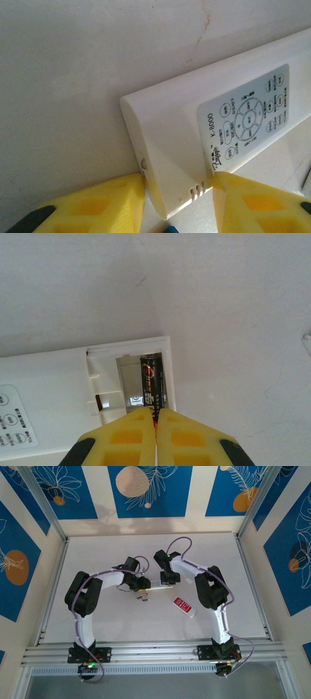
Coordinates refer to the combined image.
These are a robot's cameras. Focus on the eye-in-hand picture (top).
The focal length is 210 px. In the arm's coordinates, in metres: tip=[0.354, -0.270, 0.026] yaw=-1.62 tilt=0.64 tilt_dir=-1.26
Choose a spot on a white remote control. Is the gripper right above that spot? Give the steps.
White remote control: at (178, 136)
Going straight down, the gripper lands at: (176, 182)
Gap right in the image: about -0.005 m
Gap up in the image: about 0.026 m
Image right, in the arm's axes = (cos(yaw), sin(yaw)) = (cos(-1.62), sin(-1.62)) = (-0.049, -0.999)
Image up, in the arm's axes = (-sin(yaw), cos(yaw)) = (0.999, -0.049)
Move = gap right * image right + gap up * image up = -0.005 * (-0.049, -0.999) + 0.026 * (0.999, -0.049) = (0.026, 0.004) m
New position = tip + move = (0.354, -0.270) + (0.026, 0.004) = (0.380, -0.266) m
Length of the move = sqrt(0.026^2 + 0.004^2) = 0.026 m
Lined up (within 0.02 m)? 0.026 >= 0.02, so no
